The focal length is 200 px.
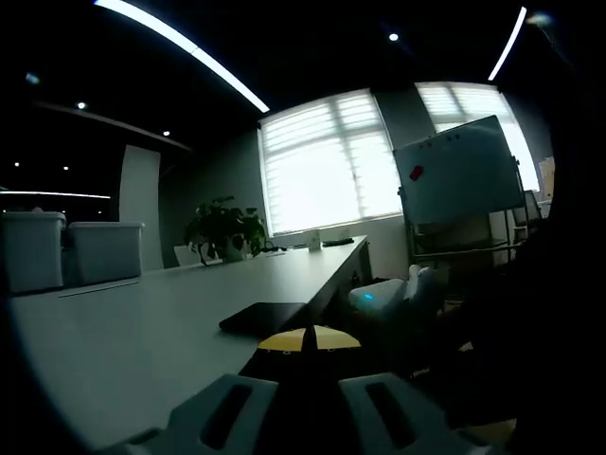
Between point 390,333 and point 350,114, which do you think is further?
point 350,114

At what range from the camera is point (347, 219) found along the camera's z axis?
2283 millimetres

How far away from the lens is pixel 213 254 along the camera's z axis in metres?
0.940

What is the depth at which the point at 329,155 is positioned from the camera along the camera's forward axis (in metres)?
2.362

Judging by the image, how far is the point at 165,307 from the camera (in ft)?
0.618

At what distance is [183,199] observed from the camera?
125.22 inches

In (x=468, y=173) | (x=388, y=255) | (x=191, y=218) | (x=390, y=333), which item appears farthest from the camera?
(x=191, y=218)

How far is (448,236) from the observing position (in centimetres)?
135.5

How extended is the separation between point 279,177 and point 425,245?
194.1 centimetres

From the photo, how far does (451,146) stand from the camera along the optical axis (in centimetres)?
99.7

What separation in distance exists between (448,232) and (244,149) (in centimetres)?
282.6

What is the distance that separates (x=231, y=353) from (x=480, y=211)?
1.402 metres

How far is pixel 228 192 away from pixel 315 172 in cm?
136.8

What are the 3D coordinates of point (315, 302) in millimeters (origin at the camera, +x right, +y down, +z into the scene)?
(6, 69, 185)

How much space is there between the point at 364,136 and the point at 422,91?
1.191 metres

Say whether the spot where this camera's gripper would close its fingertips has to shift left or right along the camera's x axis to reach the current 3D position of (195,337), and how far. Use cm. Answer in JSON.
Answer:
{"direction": "left", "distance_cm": 7.7}

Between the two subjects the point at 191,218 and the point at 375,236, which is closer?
the point at 375,236

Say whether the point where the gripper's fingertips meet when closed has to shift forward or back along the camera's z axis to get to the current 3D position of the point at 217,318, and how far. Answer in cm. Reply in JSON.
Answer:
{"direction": "forward", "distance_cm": 2.9}

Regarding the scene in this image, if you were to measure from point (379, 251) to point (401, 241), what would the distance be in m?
0.283

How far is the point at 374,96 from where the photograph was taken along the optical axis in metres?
2.143

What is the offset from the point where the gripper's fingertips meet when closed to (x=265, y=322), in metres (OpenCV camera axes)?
(-0.027, 0.012, 0.001)

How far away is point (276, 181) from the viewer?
2600 millimetres

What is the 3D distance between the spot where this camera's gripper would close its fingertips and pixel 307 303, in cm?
4.1

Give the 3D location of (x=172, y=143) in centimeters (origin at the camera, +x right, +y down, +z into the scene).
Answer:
(-225.2, -144.0, 251.4)

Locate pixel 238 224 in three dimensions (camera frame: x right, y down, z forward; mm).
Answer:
(-327, -31, 885)

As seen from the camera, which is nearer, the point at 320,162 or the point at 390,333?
the point at 390,333

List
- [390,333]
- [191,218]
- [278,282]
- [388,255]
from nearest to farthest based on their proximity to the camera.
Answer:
[390,333]
[278,282]
[388,255]
[191,218]
